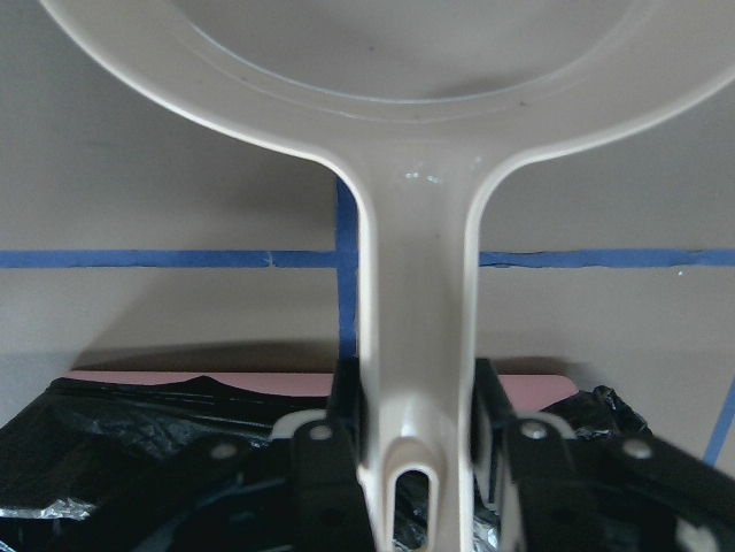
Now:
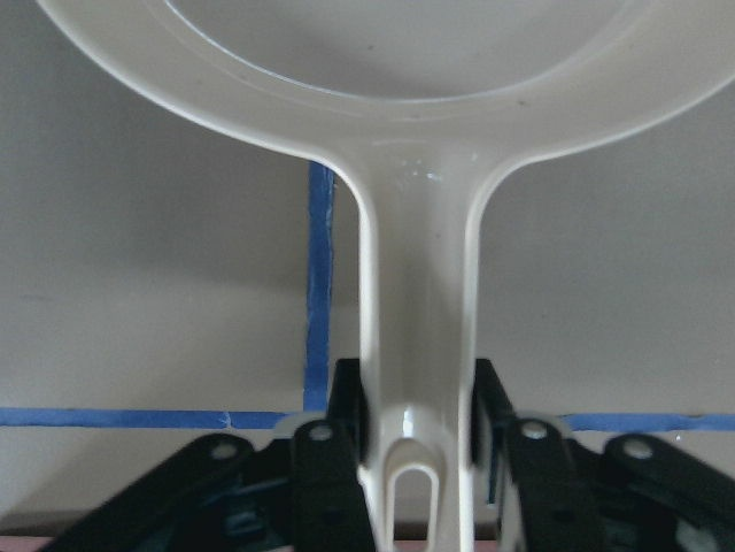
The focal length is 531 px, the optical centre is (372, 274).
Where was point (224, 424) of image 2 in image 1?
[267, 265]
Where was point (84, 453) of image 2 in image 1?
[148, 292]
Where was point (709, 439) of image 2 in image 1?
[709, 273]
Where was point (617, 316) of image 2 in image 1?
[621, 156]
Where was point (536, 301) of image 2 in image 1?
hidden
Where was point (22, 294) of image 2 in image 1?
[87, 143]
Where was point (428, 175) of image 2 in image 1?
moved
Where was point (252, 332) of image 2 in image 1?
[289, 175]
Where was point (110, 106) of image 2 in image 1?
out of view
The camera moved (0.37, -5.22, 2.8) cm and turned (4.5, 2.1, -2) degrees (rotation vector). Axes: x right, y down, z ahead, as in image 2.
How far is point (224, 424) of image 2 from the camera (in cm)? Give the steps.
In image 1: (267, 265)
Lens distortion: small
Corrected for the turn = (267, 265) rotated by (-4.5, -2.1, 2) degrees = (246, 303)
Parallax in y = 303 − 424 = -121 px
Pixels from centre = 303 − 274 = 29 px
Depth = (focal length × move down − pixels from centre × move ahead) ÷ parallax = (531 × (-5.22) − 29 × 2.8) ÷ (-121) = (-2771.82 − 81.2) ÷ (-121) = -2853.02 ÷ (-121) = 23.6 cm
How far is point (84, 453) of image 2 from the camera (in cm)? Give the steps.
In image 1: (148, 292)
Lens distortion: small
Corrected for the turn = (148, 292) rotated by (-4.5, -2.1, 2) degrees = (122, 326)
Parallax in y = 326 − 453 = -127 px
Pixels from centre = 326 − 274 = 52 px
Depth = (focal length × move down − pixels from centre × move ahead) ÷ parallax = (531 × (-5.22) − 52 × 2.8) ÷ (-127) = (-2771.82 − 145.6) ÷ (-127) = -2917.42 ÷ (-127) = 23.0 cm
